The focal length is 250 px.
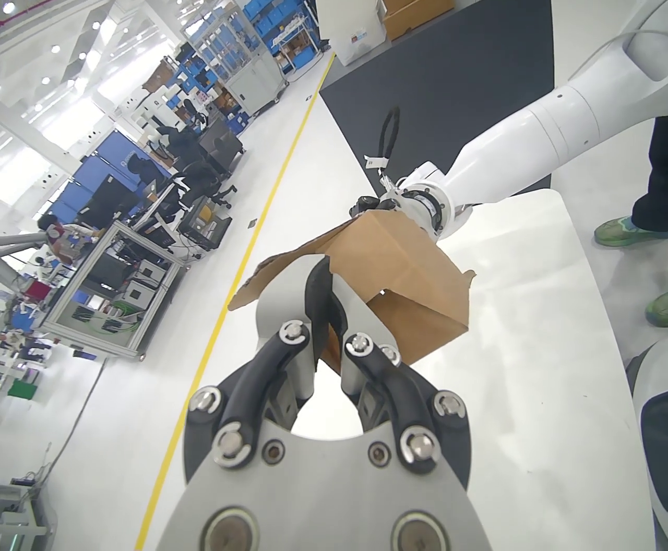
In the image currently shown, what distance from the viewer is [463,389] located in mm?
403

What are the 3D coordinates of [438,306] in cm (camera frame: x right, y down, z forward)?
(6.2, 1.5, 13.5)

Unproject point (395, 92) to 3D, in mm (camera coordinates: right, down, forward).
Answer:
(249, -660, 858)

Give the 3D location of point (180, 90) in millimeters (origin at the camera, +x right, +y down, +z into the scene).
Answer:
(-2369, -3065, 3857)

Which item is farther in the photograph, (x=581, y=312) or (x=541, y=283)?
(x=541, y=283)

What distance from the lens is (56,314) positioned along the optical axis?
203.6cm

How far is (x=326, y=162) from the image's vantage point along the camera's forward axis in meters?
2.509

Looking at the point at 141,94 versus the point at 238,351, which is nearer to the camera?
the point at 238,351

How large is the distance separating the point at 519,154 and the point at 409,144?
84.6cm

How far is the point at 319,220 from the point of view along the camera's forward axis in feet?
6.739

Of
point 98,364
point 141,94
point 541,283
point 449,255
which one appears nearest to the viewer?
point 541,283

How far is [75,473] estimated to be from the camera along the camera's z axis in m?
2.225

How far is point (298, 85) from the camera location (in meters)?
4.786

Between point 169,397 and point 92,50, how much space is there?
816.7 centimetres

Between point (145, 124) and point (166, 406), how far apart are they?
383.4cm

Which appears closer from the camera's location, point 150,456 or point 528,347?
point 528,347

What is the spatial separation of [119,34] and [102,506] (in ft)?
28.556

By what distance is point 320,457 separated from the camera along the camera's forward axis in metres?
0.062

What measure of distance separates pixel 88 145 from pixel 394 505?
27.920 ft

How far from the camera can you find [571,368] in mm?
336

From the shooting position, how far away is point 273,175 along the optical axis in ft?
10.096

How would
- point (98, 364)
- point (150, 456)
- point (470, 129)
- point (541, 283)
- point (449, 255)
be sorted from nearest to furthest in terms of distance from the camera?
1. point (541, 283)
2. point (449, 255)
3. point (470, 129)
4. point (150, 456)
5. point (98, 364)

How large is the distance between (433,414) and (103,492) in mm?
3111
